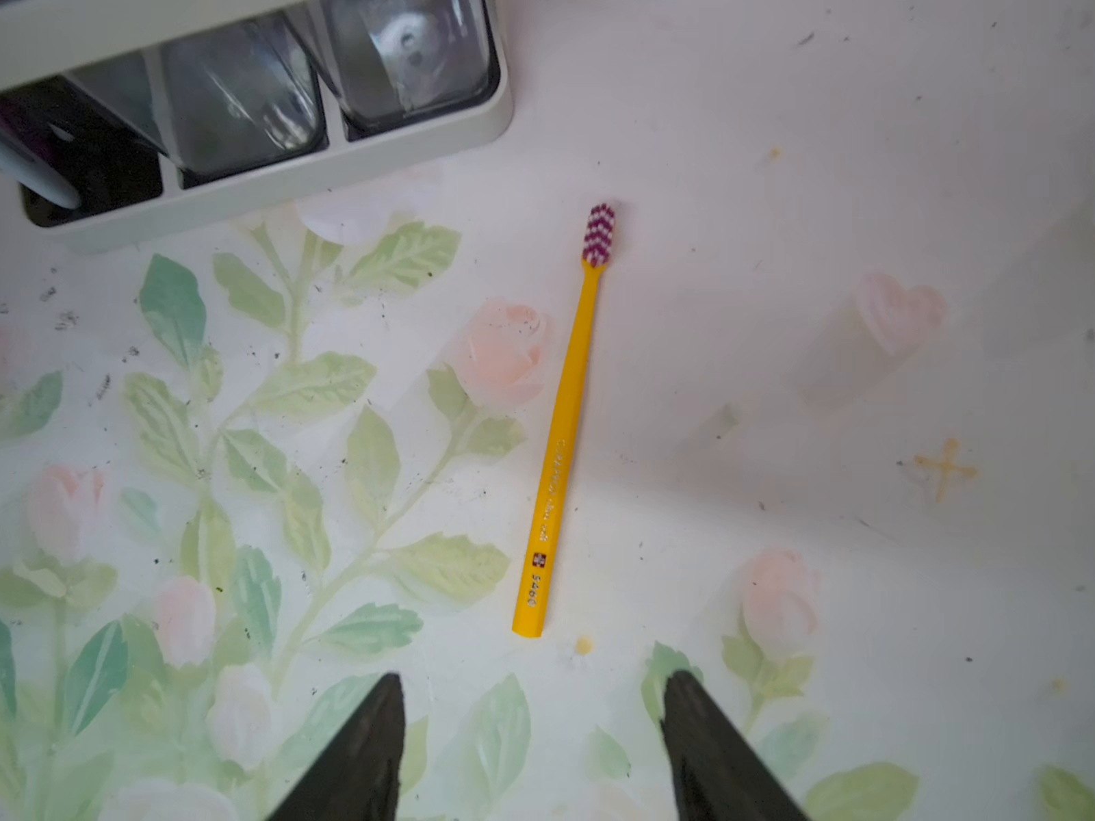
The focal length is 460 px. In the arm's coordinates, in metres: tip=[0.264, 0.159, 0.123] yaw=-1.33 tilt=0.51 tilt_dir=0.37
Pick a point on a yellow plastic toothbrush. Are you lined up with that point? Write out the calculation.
Yellow plastic toothbrush: pixel (543, 542)
Where the gripper would land: (553, 564)
Offset right in the image ≈ -0.005 m
Offset up in the image ≈ 0.008 m
Image right, in the arm's axes = (cos(yaw), sin(yaw)) = (cos(-1.33), sin(-1.33)) = (0.238, -0.971)
Image up, in the arm's axes = (-sin(yaw), cos(yaw)) = (0.971, 0.238)
Move = offset right * image right + offset up * image up = -0.005 * (0.238, -0.971) + 0.008 * (0.971, 0.238) = (0.007, 0.007) m
New position = tip + move = (0.264, 0.159) + (0.007, 0.007) = (0.271, 0.166) m
Distance to move = sqrt(0.007^2 + 0.007^2) = 0.010 m
Lined up (within 0.02 m)? 0.010 < 0.02, so yes
